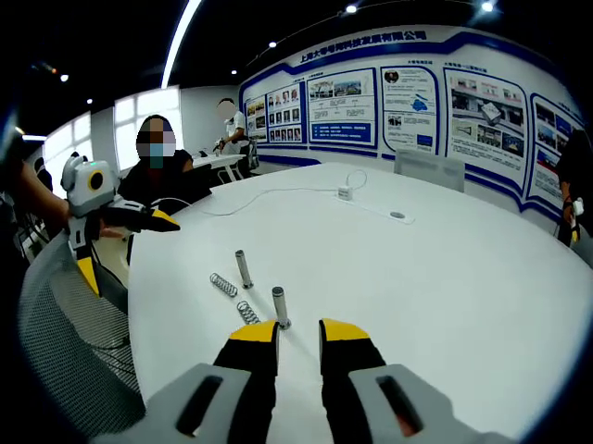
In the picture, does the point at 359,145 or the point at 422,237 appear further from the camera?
the point at 359,145

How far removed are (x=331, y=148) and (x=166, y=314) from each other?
279.9cm

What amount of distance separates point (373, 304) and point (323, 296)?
0.07 meters

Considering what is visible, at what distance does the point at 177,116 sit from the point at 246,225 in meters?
4.65

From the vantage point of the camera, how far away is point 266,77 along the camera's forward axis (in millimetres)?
2990

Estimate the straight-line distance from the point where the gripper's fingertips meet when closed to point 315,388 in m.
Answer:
0.09

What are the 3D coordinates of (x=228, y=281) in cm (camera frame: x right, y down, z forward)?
(-10.7, 7.9, 27.2)

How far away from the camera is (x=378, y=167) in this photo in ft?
7.17

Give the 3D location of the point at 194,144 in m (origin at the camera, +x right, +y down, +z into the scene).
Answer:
(-2.478, -1.979, 3.785)

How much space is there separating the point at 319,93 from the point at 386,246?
111.39 inches

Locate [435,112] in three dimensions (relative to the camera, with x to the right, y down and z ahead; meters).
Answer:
(1.386, -1.192, 1.358)

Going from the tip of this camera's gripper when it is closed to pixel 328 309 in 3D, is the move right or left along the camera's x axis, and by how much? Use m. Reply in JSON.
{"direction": "right", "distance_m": 0.031}

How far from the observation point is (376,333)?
0.605ft

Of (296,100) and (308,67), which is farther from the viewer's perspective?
(296,100)

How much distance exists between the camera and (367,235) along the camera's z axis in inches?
14.97

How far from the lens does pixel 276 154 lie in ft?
11.92

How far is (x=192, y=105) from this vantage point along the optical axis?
3.37m

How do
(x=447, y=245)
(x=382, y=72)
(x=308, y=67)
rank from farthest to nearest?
1. (x=308, y=67)
2. (x=382, y=72)
3. (x=447, y=245)

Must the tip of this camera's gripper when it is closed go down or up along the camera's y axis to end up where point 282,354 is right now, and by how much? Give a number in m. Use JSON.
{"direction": "down", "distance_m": 0.067}

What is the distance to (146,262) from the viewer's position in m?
0.31

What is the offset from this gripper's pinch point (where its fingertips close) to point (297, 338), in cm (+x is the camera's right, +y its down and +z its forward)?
(-0.6, 5.7, 6.3)

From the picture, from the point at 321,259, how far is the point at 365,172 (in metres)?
0.81

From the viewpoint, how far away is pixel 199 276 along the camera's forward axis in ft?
0.92

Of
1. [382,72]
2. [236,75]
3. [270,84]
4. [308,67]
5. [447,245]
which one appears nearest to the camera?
[447,245]

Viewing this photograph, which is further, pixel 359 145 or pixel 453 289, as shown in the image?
pixel 359 145

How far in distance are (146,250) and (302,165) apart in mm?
3093

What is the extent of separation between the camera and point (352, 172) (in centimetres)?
95.8
